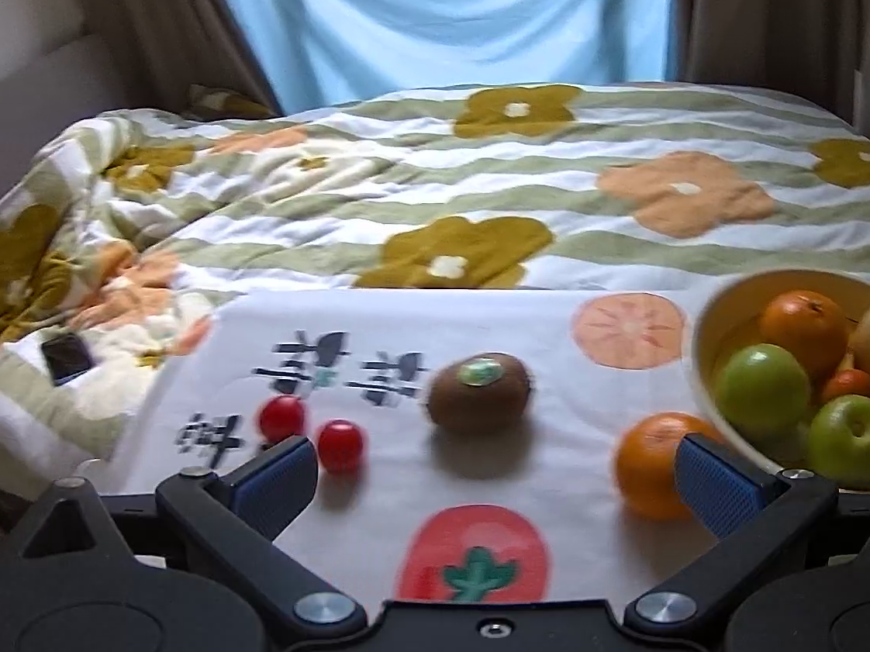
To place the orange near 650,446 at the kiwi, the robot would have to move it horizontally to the left in the image.
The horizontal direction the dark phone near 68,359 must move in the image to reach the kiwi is right.
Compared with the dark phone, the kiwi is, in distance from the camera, closer.
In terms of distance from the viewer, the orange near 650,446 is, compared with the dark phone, closer.
